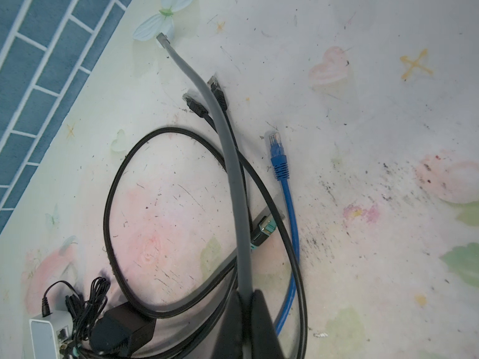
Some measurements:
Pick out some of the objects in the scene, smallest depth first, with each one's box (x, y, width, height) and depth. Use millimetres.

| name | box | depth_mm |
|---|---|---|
| blue ethernet cable | [269, 132, 31, 203] | 201 |
| black power adapter | [89, 302, 67, 55] | 232 |
| white plastic box | [29, 311, 44, 48] | 284 |

